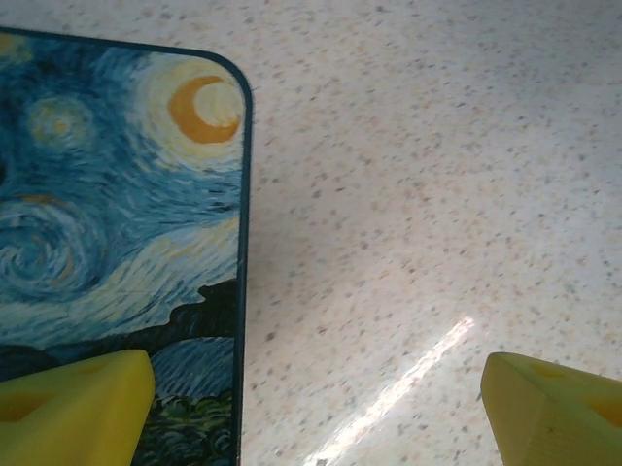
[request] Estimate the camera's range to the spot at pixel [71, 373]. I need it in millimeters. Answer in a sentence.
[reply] The spot at pixel [71, 373] sits 76 mm from the camera.
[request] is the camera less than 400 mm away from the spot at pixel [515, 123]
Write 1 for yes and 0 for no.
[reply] 1
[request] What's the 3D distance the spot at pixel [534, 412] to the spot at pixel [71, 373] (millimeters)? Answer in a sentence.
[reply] Taking depth into account, the spot at pixel [534, 412] and the spot at pixel [71, 373] are 92 mm apart.
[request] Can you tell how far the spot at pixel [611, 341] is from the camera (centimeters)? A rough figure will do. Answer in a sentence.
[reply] Measured from the camera, the spot at pixel [611, 341] is 21 cm away.
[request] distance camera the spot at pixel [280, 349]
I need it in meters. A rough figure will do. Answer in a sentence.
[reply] From the viewpoint of this photo, the spot at pixel [280, 349] is 0.17 m away.
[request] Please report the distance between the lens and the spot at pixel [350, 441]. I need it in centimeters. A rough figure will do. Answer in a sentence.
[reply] The range from the camera to the spot at pixel [350, 441] is 17 cm.
